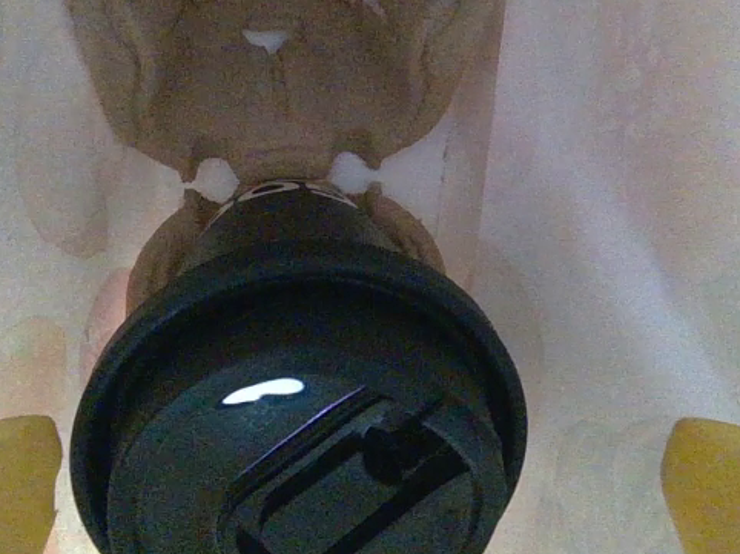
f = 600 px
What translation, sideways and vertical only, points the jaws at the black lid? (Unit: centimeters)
Left 0.8 cm, up 1.4 cm.
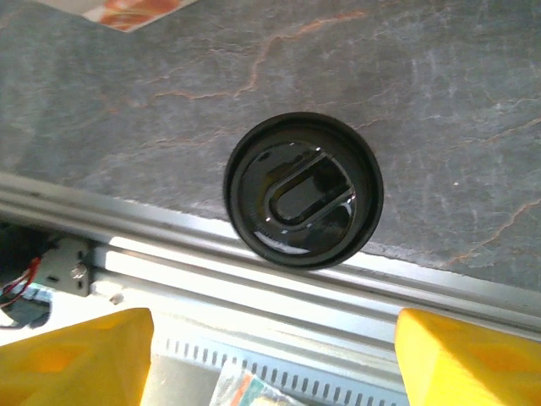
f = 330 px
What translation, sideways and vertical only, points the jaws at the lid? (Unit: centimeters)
Right 1.4 cm, up 0.7 cm.
